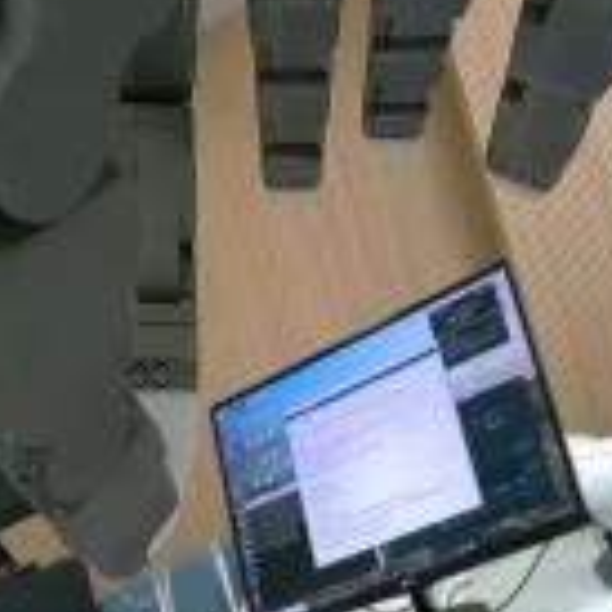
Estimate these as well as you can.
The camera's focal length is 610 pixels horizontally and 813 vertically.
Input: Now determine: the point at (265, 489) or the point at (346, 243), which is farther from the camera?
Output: the point at (346, 243)
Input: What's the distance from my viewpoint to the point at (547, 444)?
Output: 0.913 m
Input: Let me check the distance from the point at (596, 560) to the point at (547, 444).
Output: 0.208 m
